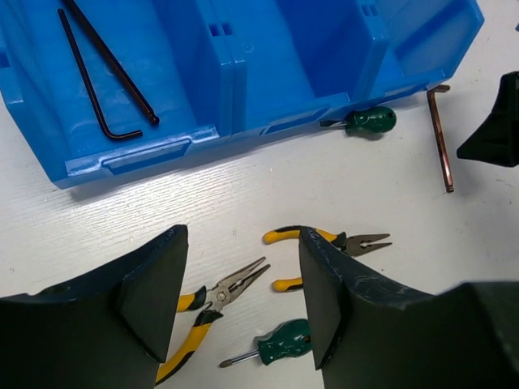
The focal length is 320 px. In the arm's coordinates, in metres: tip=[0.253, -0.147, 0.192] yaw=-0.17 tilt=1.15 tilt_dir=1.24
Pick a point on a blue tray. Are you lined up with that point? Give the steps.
Blue tray: pixel (130, 154)
Going straight down, the gripper lands at: (187, 254)
Gap right in the image ≈ -0.058 m
Gap up in the image ≈ 0.076 m
Image right, in the arm's axes = (cos(yaw), sin(yaw)) = (cos(-0.17), sin(-0.17)) = (0.986, -0.169)
Image up, in the arm's axes = (-sin(yaw), cos(yaw)) = (0.169, 0.986)
Move = gap right × image right + gap up × image up = -0.058 × (0.986, -0.169) + 0.076 × (0.169, 0.986) = (-0.044, 0.085) m
Goal = tip + move = (0.253, -0.147) + (-0.044, 0.085) = (0.209, -0.062) m
Distance to move = √((-0.044)² + 0.085²) = 0.096 m
Lined up (within 0.02 m)? 0.096 ≥ 0.02, so no
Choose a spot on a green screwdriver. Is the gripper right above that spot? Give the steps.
Green screwdriver: pixel (280, 340)
Going straight down, the gripper lands at: (187, 254)
Gap right in the image ≈ 0.089 m
Gap up in the image ≈ -0.082 m
Image right, in the arm's axes = (cos(yaw), sin(yaw)) = (cos(-0.17), sin(-0.17)) = (0.986, -0.169)
Image up, in the arm's axes = (-sin(yaw), cos(yaw)) = (0.169, 0.986)
Move = gap right × image right + gap up × image up = 0.089 × (0.986, -0.169) + (-0.082) × (0.169, 0.986) = (0.074, -0.096) m
Goal = tip + move = (0.253, -0.147) + (0.074, -0.096) = (0.327, -0.243) m
Distance to move = √(0.074² + (-0.096)²) = 0.121 m
Lined up (within 0.02 m)? 0.121 ≥ 0.02, so no
